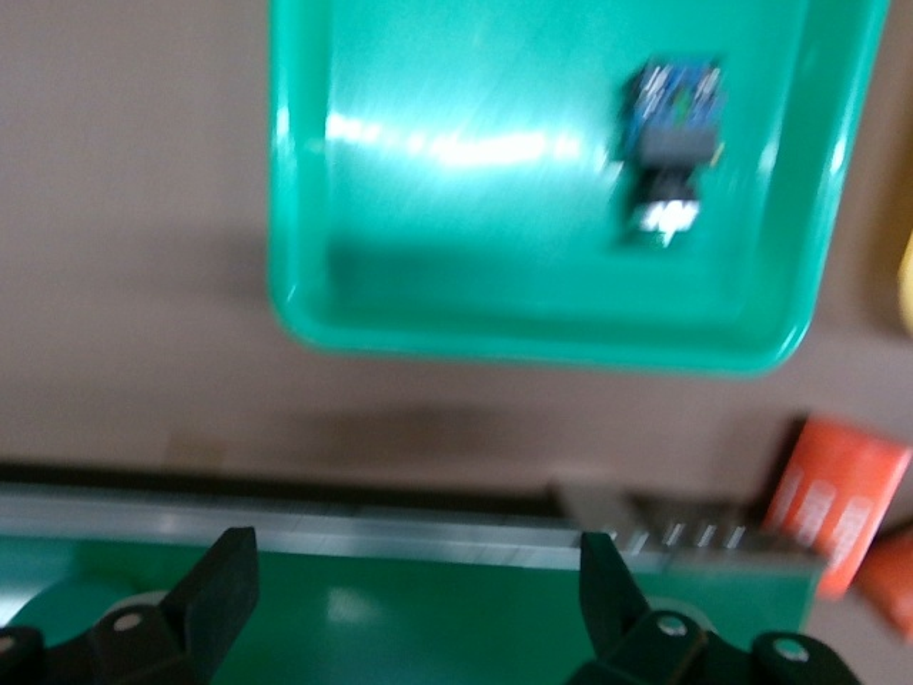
In the plane at right angles to the fingers, the tool must move to align with the green tray at pixel <451, 189> by 0.8 centimetres right and 12.1 centimetres up.
Ignoring sideways offset, the green tray at pixel <451, 189> is ahead of the fingertips along the tool axis by 11.2 centimetres.
